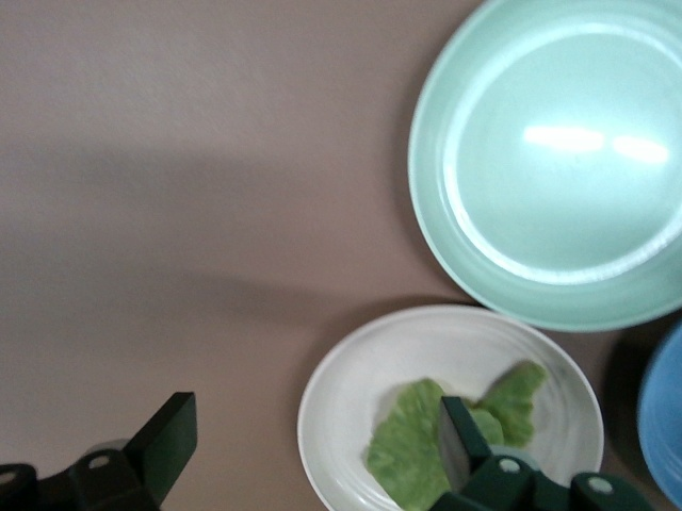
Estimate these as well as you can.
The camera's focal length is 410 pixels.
**TCP to the lettuce at x=410, y=447, side/vertical/depth components? Tell me briefly.**
5.7 cm to the right, 8.2 cm down and 12.1 cm forward in the hand's frame.

